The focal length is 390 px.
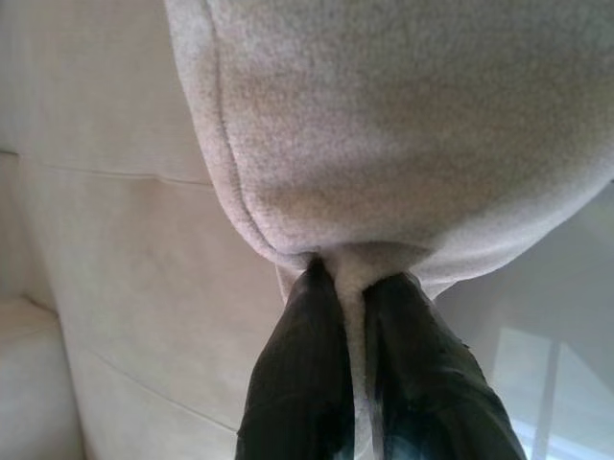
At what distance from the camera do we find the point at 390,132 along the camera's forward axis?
0.061 meters

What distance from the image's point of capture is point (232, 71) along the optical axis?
6.2 centimetres

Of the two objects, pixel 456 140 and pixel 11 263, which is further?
pixel 11 263

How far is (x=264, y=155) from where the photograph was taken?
0.215 feet

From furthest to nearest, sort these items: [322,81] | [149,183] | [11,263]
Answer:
[11,263] > [149,183] > [322,81]

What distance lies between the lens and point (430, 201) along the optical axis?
0.216 ft

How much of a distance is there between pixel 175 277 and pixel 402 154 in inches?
16.12

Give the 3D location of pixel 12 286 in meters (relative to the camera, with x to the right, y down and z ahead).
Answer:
(-0.617, 0.112, 0.795)

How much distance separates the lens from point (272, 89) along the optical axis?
61mm

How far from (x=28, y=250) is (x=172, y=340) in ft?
1.897

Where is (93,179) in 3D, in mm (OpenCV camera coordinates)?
(-275, -68, 490)

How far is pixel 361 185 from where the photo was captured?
0.066 metres

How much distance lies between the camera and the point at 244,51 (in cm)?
6.0

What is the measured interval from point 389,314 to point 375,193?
0.070 feet

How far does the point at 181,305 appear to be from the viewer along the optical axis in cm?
44.1

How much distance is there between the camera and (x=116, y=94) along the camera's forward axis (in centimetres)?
39.0

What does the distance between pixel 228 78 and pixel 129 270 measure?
0.478 meters

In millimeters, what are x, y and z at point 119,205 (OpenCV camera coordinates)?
(-233, -34, 473)

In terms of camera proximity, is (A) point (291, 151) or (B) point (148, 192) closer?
(A) point (291, 151)

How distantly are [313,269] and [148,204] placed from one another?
418 mm

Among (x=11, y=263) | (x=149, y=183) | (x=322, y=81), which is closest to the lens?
(x=322, y=81)

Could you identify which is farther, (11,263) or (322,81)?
(11,263)
